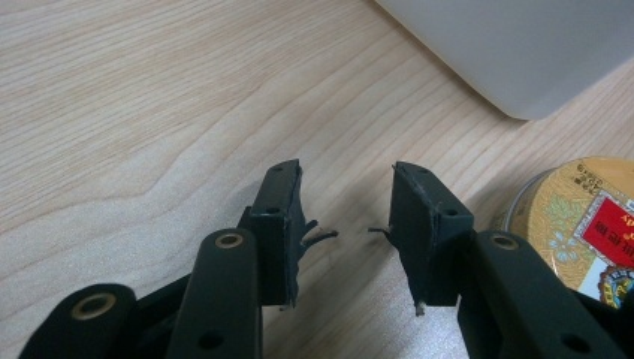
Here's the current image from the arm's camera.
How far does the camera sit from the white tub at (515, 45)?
Approximately 4.3 inches.

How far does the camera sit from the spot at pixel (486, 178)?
Approximately 4.9 inches.

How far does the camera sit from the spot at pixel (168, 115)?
Approximately 4.8 inches.

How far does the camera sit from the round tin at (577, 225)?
Approximately 3.7 inches.

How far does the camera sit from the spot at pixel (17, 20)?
Approximately 5.2 inches.

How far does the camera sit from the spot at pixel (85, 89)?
Approximately 4.8 inches.

